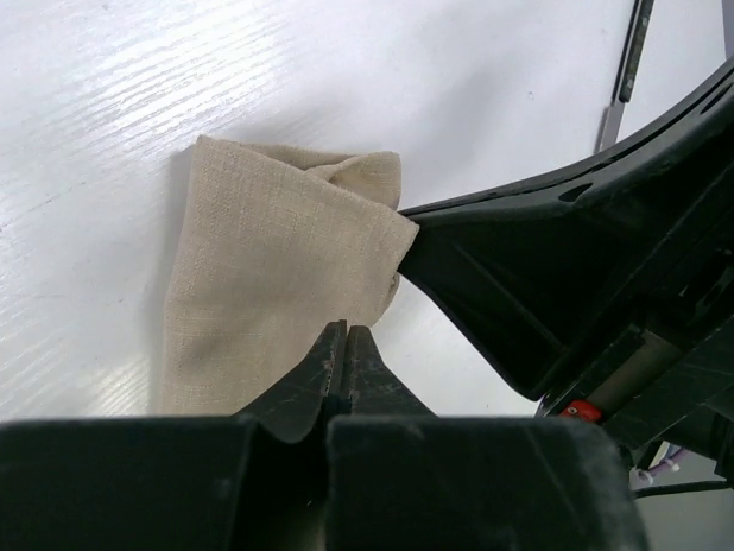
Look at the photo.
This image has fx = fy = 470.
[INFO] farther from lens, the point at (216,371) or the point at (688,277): The point at (216,371).
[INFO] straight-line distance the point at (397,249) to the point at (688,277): 8.7 centimetres.
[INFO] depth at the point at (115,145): 16.7 centimetres.
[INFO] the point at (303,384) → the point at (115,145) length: 12.8 centimetres.
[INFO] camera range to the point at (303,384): 9.2 centimetres.
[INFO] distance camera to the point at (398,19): 22.8 centimetres.
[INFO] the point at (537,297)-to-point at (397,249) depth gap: 2.3 centimetres.
